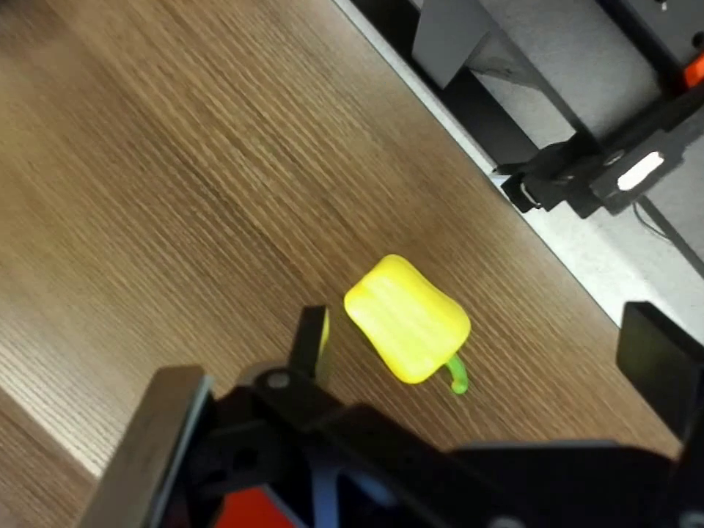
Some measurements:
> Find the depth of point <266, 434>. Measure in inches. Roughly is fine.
4 in
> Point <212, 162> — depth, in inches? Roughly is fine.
11 in
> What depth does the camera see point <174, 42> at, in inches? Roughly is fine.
11 in
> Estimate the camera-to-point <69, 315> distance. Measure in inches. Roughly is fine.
12 in
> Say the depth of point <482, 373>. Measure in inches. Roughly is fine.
12 in
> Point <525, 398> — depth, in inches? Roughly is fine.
12 in
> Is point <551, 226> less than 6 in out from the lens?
no
